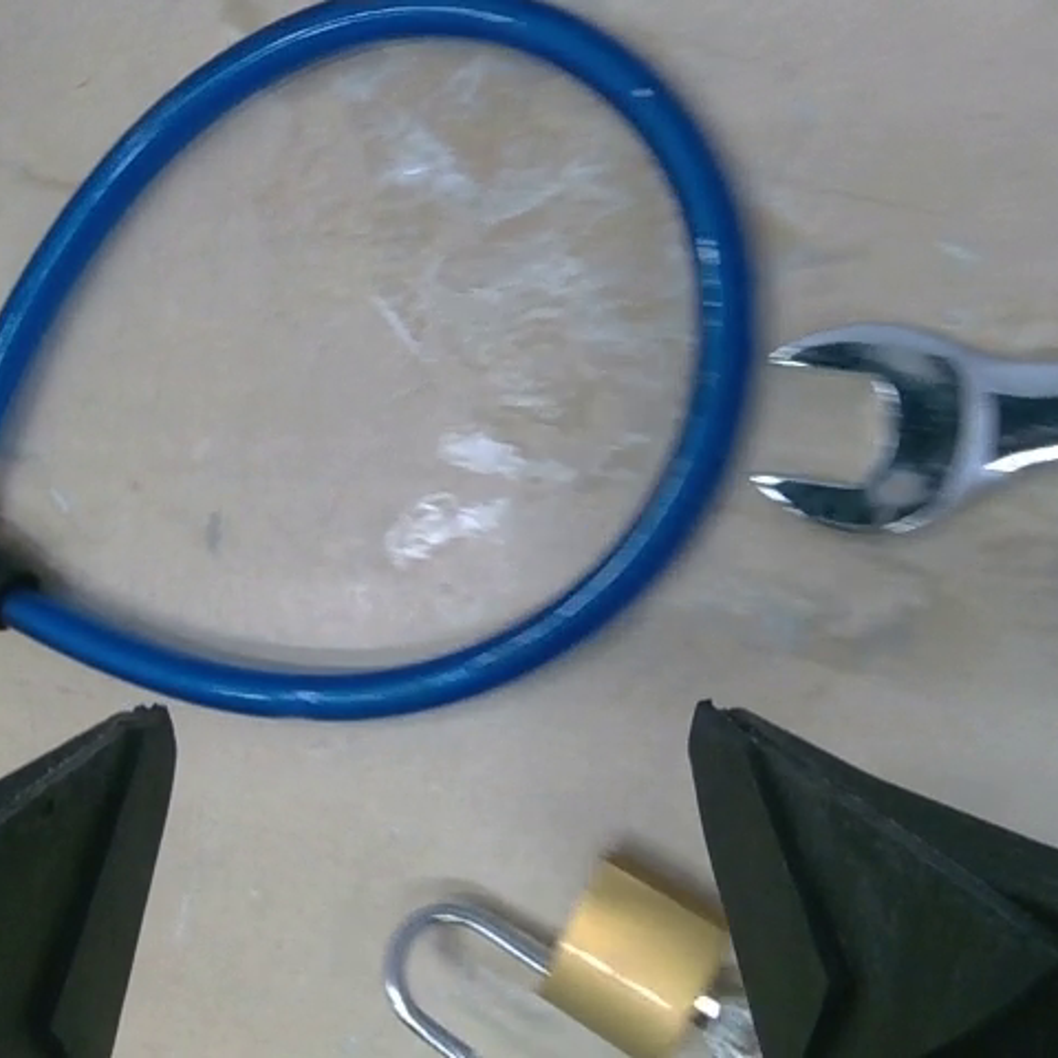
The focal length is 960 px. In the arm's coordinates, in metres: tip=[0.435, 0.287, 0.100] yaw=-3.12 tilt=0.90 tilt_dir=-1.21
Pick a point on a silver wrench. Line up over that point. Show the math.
Silver wrench: at (990, 417)
Where the gripper would land: (574, 660)
Error right in the image ≈ 0.084 m
Error up in the image ≈ 0.050 m
Image right, in the arm's axes = (cos(yaw), sin(yaw)) = (cos(-3.12), sin(-3.12)) = (-1.000, -0.022)
Image up, in the arm's axes = (-sin(yaw), cos(yaw)) = (0.022, -1.000)
Move = error right × image right + error up × image up = 0.084 × (-1.000, -0.022) + 0.050 × (0.022, -1.000) = (-0.083, -0.052) m
New position = tip + move = (0.435, 0.287) + (-0.083, -0.052) = (0.352, 0.235) m
Length of the move = √((-0.083)² + (-0.052)²) = 0.098 m
Already lined up (within 0.02 m)? 0.098 ≥ 0.02, so no
